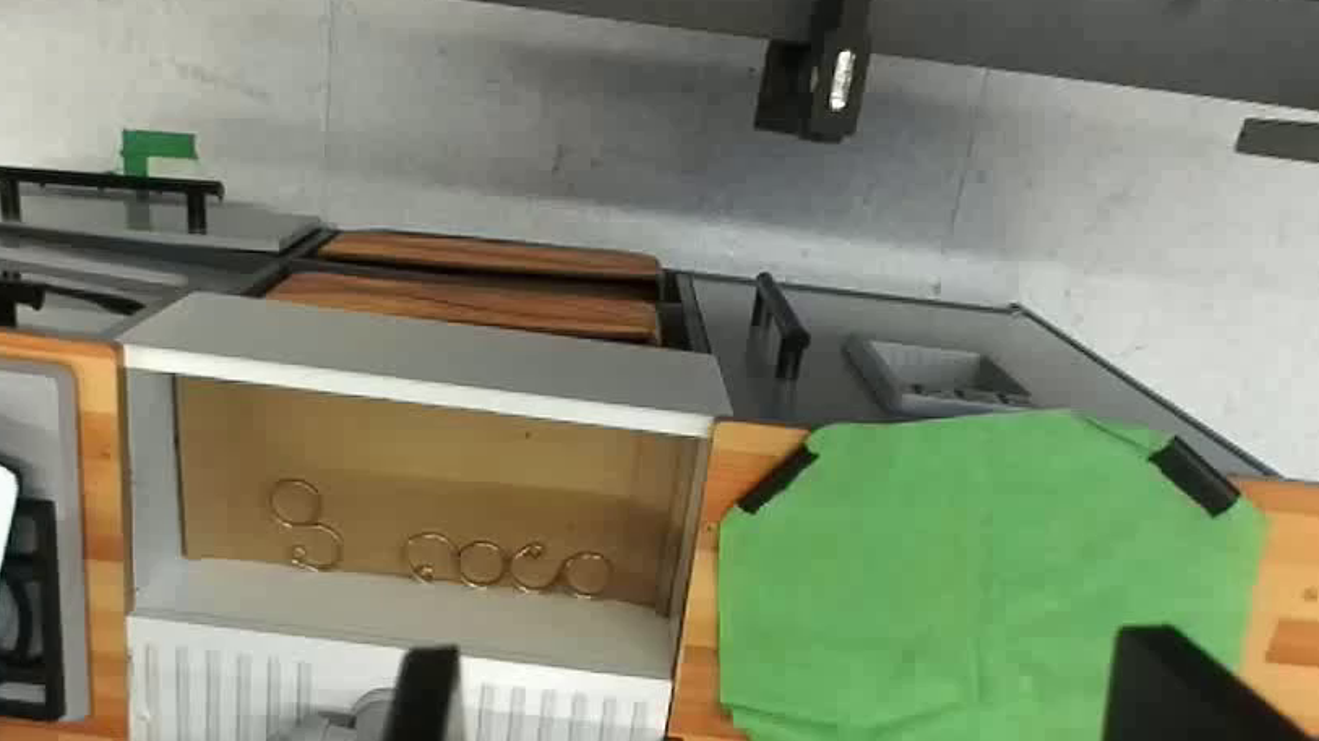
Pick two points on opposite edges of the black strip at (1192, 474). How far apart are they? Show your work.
Real size ≈ 4.9 cm
Opposite edges: (1164, 449), (1229, 507)
Apparent size = √((1229 - 1164)² + (507 - 449)²) = 87 px
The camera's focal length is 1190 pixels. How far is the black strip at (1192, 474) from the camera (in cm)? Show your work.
Distance from the camera = focal length × real size / apparent size = 1190 × 4.9 / 87 = 67.0 cm
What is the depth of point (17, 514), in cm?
67.4
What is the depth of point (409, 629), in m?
0.745
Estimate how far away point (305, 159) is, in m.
1.171
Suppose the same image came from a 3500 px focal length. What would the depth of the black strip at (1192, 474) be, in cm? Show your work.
Distance from the camera = focal length × real size / apparent size = 3500 × 4.9 / 87 = 197.1 cm
